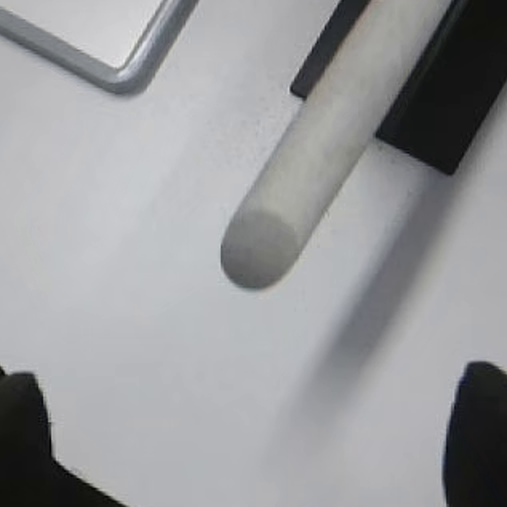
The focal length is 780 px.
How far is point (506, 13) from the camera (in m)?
0.33
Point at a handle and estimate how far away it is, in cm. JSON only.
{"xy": [328, 135], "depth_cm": 18.3}
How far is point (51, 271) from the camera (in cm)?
33.1
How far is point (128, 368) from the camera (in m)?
0.33
